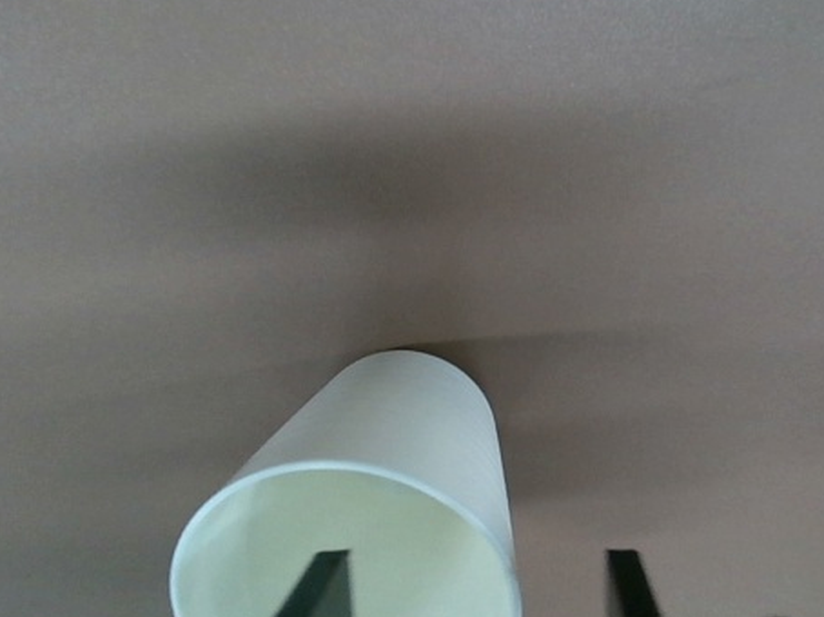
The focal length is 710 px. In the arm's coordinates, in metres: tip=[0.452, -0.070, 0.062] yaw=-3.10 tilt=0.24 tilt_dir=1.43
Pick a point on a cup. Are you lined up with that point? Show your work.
Cup: at (383, 470)
Going straight down, the gripper lands at: (491, 439)
Offset right in the picture ≈ -0.016 m
Offset up in the picture ≈ 0.036 m (as if seen from straight overhead; perspective puts the point's pixel below the landing spot)
Picture right, in the arm's axes = (cos(yaw), sin(yaw)) = (cos(-3.10), sin(-3.10)) = (-0.999, -0.042)
Picture up, in the arm's axes = (-sin(yaw), cos(yaw)) = (0.042, -0.999)
Move = offset right · picture right + offset up · picture up = -0.016 · (-0.999, -0.042) + 0.036 · (0.042, -0.999) = (0.017, -0.035) m
Target = tip + move = (0.452, -0.070) + (0.017, -0.035) = (0.469, -0.105) m
Length of the move = √(0.017² + (-0.035)²) = 0.039 m
Lined up (within 0.02 m)? 0.039 ≥ 0.02, so no
